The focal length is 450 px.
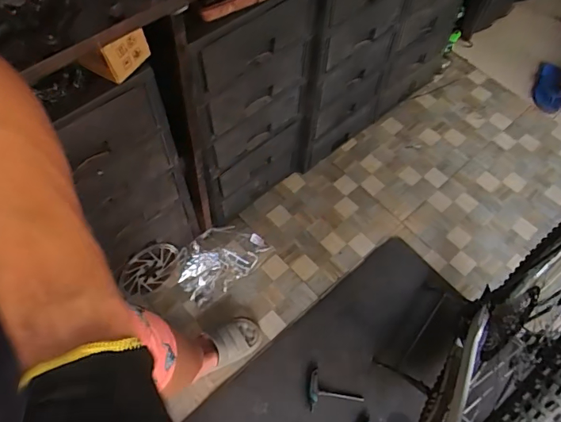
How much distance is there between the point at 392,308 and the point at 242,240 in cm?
52.1

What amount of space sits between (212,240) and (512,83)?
4.606 ft

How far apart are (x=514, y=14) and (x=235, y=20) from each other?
1.639 m

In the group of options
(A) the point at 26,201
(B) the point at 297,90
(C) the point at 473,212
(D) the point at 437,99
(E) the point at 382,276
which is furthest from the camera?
(D) the point at 437,99

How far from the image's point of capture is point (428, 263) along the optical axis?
4.910 feet

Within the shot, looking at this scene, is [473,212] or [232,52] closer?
[232,52]

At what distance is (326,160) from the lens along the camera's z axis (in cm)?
170.7

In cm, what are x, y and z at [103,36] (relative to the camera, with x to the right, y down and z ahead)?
(-27.4, -26.9, 70.2)

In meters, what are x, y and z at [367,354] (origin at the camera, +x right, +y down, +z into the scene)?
(0.255, 0.422, 1.331)

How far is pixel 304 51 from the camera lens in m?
1.172

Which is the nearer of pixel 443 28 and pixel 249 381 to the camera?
pixel 249 381

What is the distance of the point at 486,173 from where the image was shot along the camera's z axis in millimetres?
1683

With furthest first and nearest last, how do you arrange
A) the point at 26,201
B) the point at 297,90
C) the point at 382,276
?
1. the point at 382,276
2. the point at 297,90
3. the point at 26,201

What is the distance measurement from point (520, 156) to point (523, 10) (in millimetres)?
776

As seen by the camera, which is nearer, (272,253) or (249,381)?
(249,381)

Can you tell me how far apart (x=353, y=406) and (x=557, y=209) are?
100.7cm

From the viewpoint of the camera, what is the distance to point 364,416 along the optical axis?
126.1cm

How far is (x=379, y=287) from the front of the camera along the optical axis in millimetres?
1439

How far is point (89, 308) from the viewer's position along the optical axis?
0.804 ft

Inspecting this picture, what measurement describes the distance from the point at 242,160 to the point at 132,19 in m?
0.615

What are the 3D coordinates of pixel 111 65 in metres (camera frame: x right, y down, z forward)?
(-0.292, -0.251, 0.782)

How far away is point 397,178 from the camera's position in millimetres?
1657

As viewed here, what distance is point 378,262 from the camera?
1492mm
